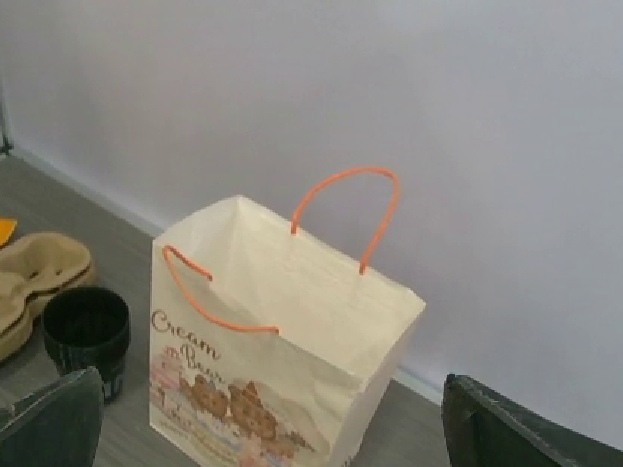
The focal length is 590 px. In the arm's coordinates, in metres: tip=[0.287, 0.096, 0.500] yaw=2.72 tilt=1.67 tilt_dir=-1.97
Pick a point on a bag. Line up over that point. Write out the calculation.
Bag: pixel (279, 337)
Going straight down, the gripper lands: below the image
Offset right in the image ≈ 0.035 m
Offset up in the image ≈ 0.214 m
Image right, in the arm's axes = (cos(yaw), sin(yaw)) = (cos(2.72), sin(2.72)) = (-0.912, 0.409)
Image up, in the arm's axes = (-sin(yaw), cos(yaw)) = (-0.409, -0.912)
Move = offset right * image right + offset up * image up = 0.035 * (-0.912, 0.409) + 0.214 * (-0.409, -0.912) = (-0.119, -0.181) m
Target = tip + move = (0.287, 0.096) + (-0.119, -0.181) = (0.168, -0.085) m
Length of the move = sqrt((-0.119)^2 + (-0.181)^2) = 0.217 m
Lined up before the move (within 0.02 m)? 0.217 >= 0.02, so no
